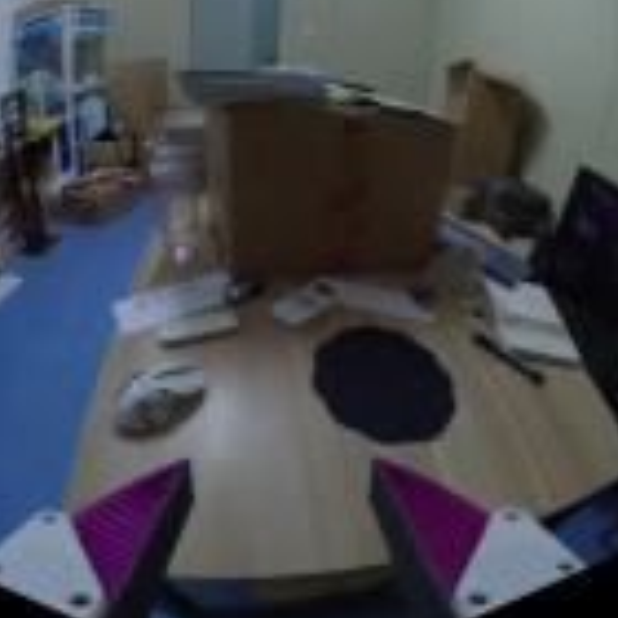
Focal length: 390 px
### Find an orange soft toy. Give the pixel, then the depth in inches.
I don't see the orange soft toy anywhere in the frame.

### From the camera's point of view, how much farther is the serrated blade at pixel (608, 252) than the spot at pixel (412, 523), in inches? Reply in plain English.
This photo doesn't show any serrated blade.

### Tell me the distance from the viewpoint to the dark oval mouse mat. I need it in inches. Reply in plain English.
Close to 20.4 inches.

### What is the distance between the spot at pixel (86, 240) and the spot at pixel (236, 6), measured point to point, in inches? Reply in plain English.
That's roughly 102.2 inches.

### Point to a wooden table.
(267, 465)

